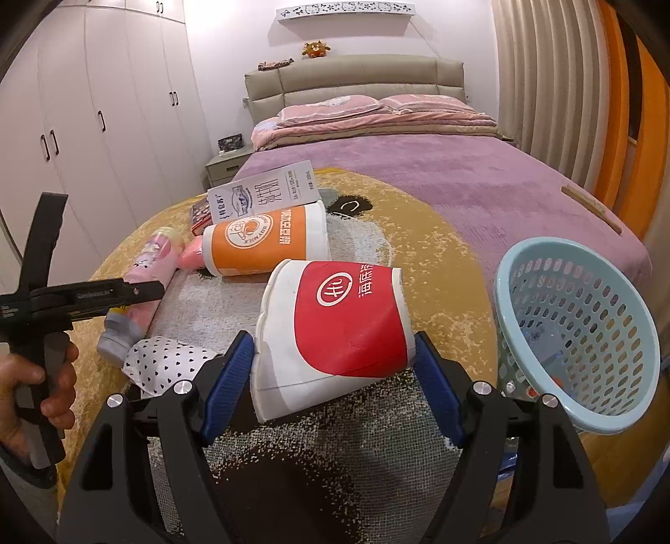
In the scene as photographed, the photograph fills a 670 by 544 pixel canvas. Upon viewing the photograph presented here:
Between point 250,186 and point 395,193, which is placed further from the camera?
point 395,193

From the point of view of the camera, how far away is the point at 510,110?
1647 millimetres

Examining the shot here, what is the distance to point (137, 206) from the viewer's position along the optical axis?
44.16 inches

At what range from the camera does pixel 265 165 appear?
3.890ft

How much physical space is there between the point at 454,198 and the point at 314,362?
749mm

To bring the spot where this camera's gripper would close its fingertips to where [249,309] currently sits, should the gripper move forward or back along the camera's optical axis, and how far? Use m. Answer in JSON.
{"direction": "forward", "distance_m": 0.082}

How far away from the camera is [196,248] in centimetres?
25.5

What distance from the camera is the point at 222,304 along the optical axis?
0.22m

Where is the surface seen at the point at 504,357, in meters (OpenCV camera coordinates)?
(0.164, 0.083, 0.200)

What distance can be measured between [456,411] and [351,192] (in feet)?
1.01

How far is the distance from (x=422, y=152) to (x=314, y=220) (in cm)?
111.2

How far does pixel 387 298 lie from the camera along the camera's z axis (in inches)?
4.67

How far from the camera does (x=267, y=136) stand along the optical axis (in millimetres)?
1408

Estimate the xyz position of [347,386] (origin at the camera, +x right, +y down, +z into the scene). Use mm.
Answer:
(6, 51, 108)

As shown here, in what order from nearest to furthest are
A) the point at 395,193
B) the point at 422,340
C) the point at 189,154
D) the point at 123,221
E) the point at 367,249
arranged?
1. the point at 422,340
2. the point at 367,249
3. the point at 395,193
4. the point at 123,221
5. the point at 189,154

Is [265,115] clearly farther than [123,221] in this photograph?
Yes

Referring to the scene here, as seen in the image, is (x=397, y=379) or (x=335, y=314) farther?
(x=397, y=379)

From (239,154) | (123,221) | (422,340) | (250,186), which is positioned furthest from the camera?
(239,154)

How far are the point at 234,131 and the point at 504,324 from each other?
2.55 metres

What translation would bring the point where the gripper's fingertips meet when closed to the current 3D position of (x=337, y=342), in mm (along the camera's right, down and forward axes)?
(0, -5, -17)

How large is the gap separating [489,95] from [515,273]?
2683 millimetres

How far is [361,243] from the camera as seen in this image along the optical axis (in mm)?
255

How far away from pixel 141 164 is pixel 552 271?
1.83 meters

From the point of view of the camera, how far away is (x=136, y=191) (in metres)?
1.11

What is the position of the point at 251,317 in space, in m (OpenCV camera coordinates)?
(-0.069, 0.038, 0.204)

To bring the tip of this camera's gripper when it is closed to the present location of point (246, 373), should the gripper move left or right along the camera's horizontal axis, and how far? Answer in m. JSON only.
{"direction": "left", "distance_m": 0.039}

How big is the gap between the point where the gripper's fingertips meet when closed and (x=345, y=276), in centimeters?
3.5
